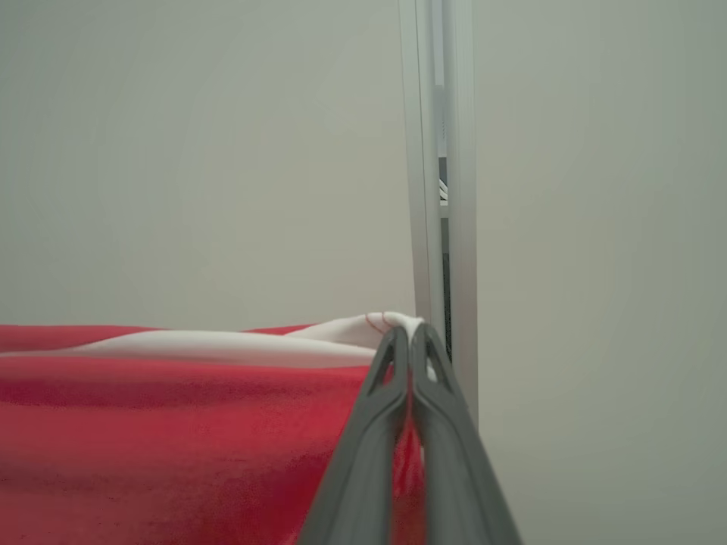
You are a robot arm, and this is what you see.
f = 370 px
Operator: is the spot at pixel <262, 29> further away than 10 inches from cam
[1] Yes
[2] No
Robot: [1] Yes
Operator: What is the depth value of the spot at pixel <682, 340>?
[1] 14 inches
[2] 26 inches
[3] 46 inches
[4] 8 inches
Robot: [1] 14 inches
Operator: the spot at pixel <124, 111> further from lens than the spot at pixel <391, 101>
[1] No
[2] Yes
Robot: [2] Yes
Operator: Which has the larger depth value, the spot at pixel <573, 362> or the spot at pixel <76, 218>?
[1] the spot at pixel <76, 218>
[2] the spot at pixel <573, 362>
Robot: [1] the spot at pixel <76, 218>
